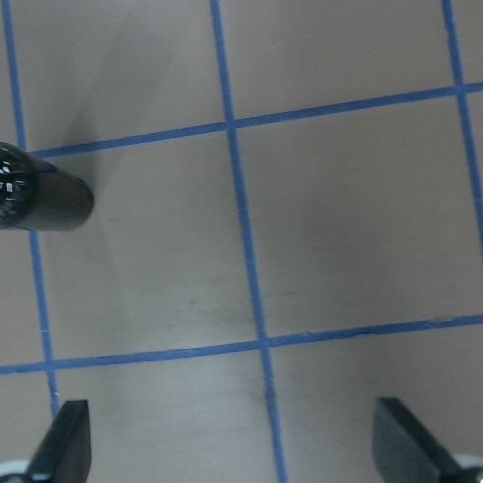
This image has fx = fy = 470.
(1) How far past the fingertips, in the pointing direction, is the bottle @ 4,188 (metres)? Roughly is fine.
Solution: About 0.19 m, forward only.
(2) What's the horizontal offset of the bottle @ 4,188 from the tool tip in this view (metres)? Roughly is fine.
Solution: Probably 0.15 m to the left.
